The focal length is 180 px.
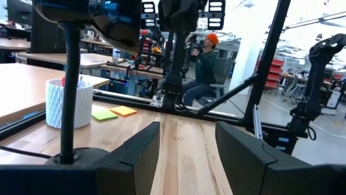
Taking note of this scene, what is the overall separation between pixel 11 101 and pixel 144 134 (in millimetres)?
814

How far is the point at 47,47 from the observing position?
2.253 meters

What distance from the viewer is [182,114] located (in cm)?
77.2

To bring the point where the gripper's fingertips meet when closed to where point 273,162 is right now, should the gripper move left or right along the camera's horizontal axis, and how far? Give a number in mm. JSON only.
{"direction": "right", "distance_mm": 24}

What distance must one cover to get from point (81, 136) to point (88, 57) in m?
2.578

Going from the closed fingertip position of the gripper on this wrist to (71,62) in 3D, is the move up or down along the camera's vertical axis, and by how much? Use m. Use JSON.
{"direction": "up", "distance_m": 0.079}

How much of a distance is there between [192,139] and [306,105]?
0.533 meters

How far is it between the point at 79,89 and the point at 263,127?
733 millimetres

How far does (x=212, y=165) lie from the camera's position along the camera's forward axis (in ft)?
1.469

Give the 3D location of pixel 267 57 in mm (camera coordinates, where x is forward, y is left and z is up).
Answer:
(701, -378, 166)

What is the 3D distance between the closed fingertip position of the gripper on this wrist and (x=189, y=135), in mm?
497

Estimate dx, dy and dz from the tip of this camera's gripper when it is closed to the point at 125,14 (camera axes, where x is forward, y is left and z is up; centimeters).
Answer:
(14.5, 8.2, 14.2)

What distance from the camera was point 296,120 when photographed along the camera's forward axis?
0.783 m

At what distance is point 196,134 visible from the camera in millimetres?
615

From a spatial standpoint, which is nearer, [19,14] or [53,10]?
[53,10]

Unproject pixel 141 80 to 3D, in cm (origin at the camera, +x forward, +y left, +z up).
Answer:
(236.5, 44.9, 24.2)

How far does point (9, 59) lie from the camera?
2.210m

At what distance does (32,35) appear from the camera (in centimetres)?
201.5

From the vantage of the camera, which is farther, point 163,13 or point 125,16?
point 163,13

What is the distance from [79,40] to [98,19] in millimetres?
55

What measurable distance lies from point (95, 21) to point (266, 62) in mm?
664

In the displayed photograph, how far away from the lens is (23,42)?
2497 mm

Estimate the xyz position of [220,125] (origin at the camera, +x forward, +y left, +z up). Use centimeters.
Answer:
(9.9, -2.6, -1.5)

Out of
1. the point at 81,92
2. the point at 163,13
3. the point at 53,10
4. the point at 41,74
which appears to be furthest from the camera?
the point at 41,74

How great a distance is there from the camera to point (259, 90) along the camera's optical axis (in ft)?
2.412

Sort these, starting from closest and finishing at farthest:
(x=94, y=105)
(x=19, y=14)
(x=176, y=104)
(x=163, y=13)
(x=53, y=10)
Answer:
1. (x=53, y=10)
2. (x=163, y=13)
3. (x=94, y=105)
4. (x=176, y=104)
5. (x=19, y=14)

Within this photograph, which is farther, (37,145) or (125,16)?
(37,145)
